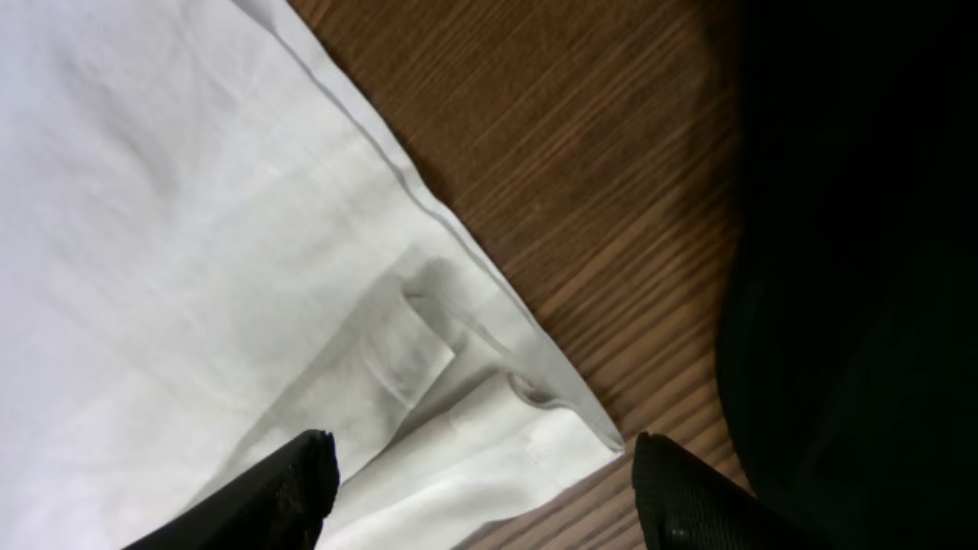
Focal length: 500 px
How far in the gripper's pointing direction does the white cloth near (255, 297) lie beyond the fingertips? Roughly is fine. Use a full sentence.

The along-axis distance from the fingertips to the white cloth works out to 0.10 metres.

quick check: the white cloth left or right of the tool tip
Use a full sentence.

The white cloth lies to the gripper's left.

